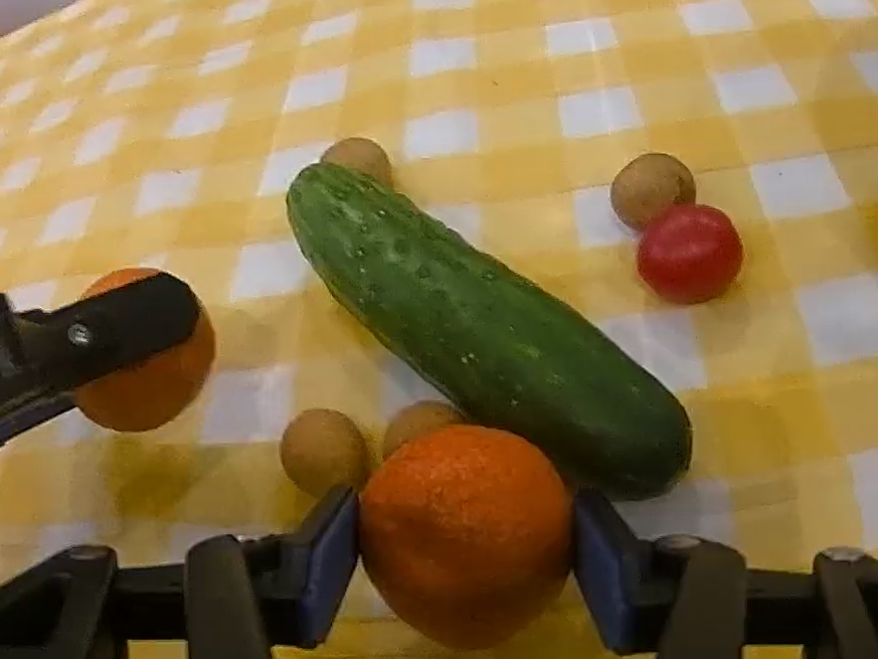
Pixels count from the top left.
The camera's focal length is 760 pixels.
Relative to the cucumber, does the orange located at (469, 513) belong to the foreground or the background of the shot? The foreground
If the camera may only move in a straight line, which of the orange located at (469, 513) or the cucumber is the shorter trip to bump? The orange
